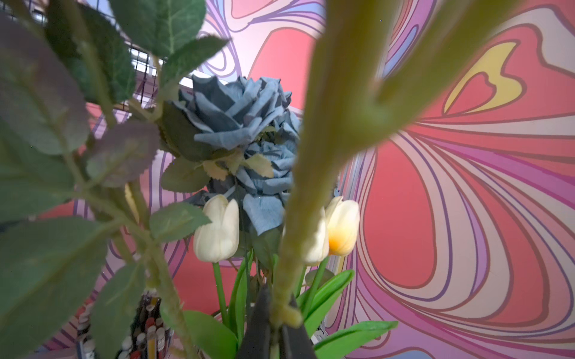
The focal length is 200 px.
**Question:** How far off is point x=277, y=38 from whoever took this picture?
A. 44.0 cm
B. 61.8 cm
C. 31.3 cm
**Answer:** A. 44.0 cm

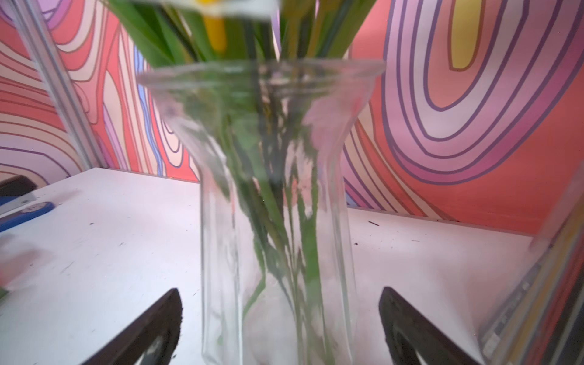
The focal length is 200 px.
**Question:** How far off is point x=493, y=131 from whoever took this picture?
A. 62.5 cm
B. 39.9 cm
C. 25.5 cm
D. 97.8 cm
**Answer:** C. 25.5 cm

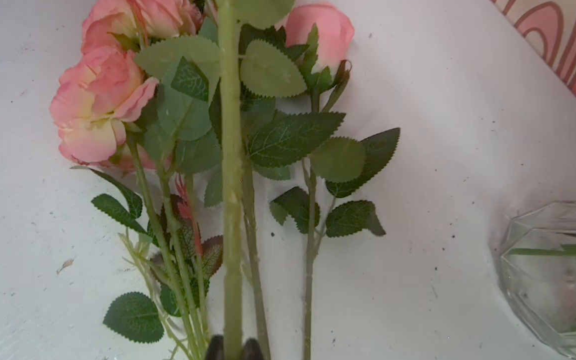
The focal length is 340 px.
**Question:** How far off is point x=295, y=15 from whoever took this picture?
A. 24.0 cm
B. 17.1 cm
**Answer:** A. 24.0 cm

